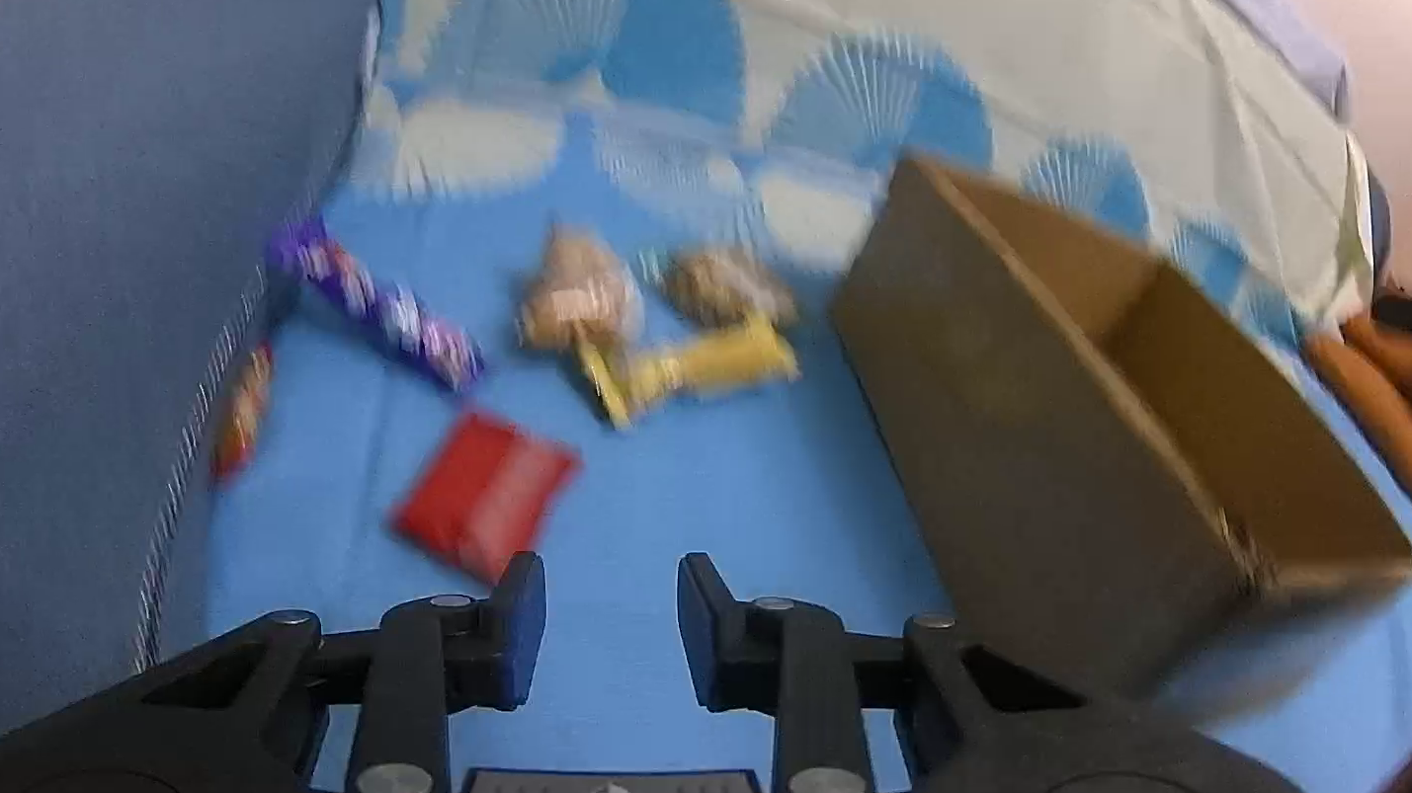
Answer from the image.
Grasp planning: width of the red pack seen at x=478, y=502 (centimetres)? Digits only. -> 4.8
